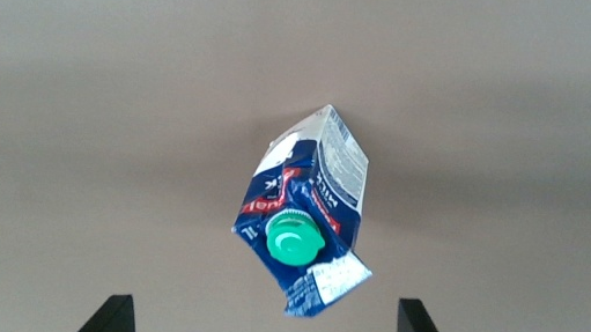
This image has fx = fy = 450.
How far back from the lens is the green cap? Answer in m.
0.270 metres.
Give me the side offset to the green cap, measured from the fingertips. Answer in m.
0.009 metres right.
